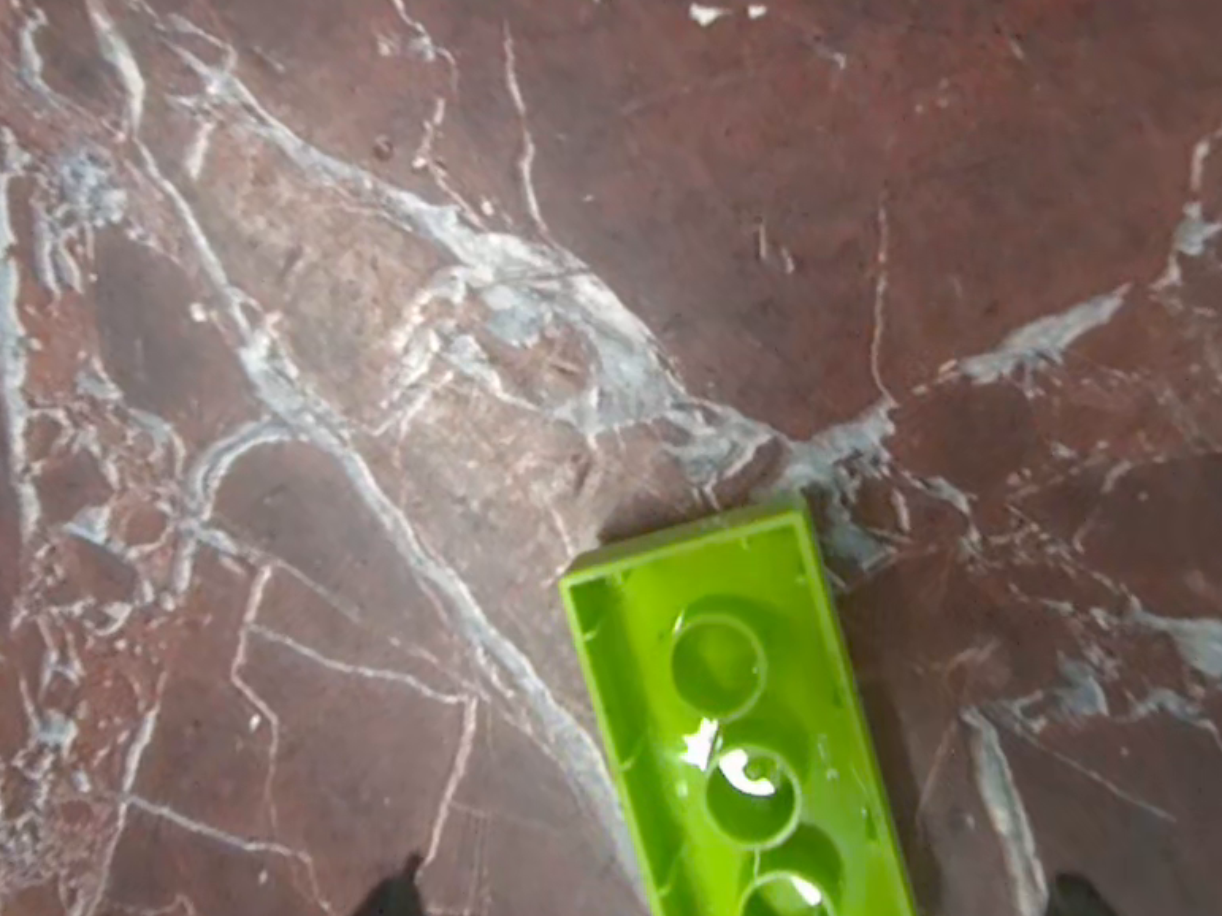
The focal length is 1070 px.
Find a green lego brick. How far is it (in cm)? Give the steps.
Location: (704, 610)
Edge pixels: (631, 830), (873, 762)
Size in pixels = √((873 − 631)² + (830 − 762)²) = 251 px
Real size ≈ 3.2 cm
Distance = focal length × real size ÷ size in pixels = 1070 × 3.2 ÷ 251 = 13.6 cm
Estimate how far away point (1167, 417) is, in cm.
13.7
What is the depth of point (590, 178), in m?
0.142
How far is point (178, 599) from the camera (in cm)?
15.5
